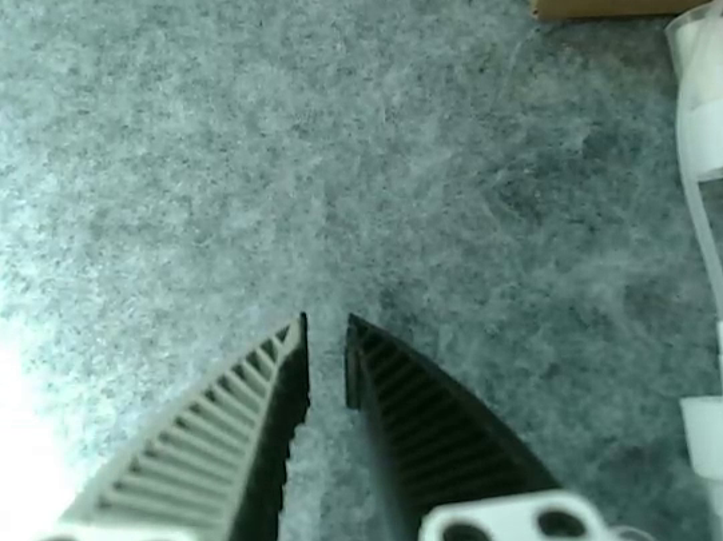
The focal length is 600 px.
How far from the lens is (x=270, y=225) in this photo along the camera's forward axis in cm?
15.8

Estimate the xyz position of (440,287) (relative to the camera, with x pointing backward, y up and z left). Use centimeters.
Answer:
(-15.1, -0.4, -2.0)

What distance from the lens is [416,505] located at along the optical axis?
84mm

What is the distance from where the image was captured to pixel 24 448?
153 mm

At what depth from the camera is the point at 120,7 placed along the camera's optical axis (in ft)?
0.57

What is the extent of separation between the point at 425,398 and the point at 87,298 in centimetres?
10.0

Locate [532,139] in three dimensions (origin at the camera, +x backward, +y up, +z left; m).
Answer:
(-0.156, 0.034, -0.045)

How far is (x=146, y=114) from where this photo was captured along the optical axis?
167mm

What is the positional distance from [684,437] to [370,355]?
7.9 cm

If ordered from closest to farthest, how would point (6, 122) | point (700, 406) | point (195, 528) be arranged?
point (195, 528) → point (700, 406) → point (6, 122)

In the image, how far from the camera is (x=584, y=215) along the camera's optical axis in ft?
0.49

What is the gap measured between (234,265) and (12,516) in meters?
0.08

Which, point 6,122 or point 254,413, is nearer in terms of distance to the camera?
point 254,413

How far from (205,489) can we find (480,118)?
0.11 metres

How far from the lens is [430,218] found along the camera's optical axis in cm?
15.4

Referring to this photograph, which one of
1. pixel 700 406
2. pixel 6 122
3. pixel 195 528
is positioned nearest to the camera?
pixel 195 528

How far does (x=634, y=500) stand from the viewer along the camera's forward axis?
0.14m

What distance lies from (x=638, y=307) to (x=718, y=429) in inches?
1.35

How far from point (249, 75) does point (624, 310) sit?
0.381 feet

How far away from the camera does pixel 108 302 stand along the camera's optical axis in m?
0.16

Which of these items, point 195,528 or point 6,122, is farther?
point 6,122

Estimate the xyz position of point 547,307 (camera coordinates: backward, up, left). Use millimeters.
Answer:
(-148, -9, -46)
